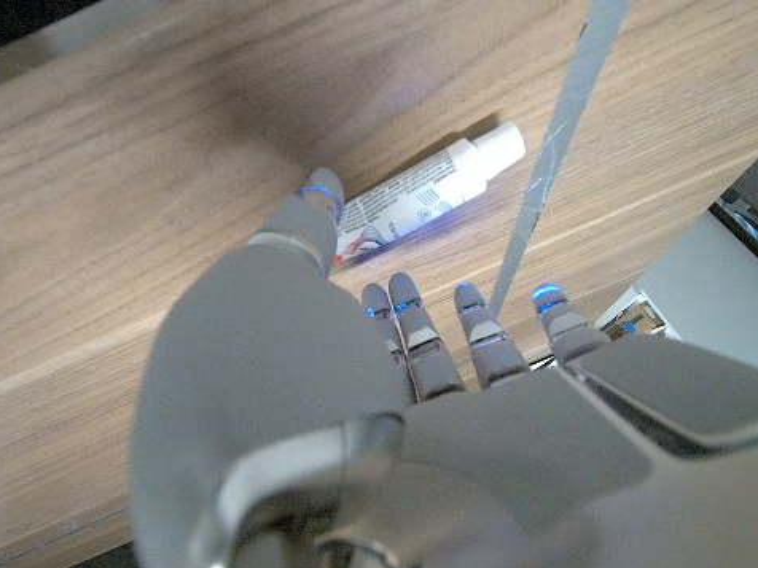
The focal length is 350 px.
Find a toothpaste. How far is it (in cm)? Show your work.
Pixel: (422, 196)
Edges: (412, 167), (439, 215)
Span in the image = √((439 − 412)² + (215 − 167)²) = 55 px
Real span ≈ 2.4 cm
Distance = focal length × real span ÷ span in the image = 350 × 2.4 ÷ 55 = 15.3 cm
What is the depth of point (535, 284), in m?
0.35
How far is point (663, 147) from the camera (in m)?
0.23
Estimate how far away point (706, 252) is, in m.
1.44
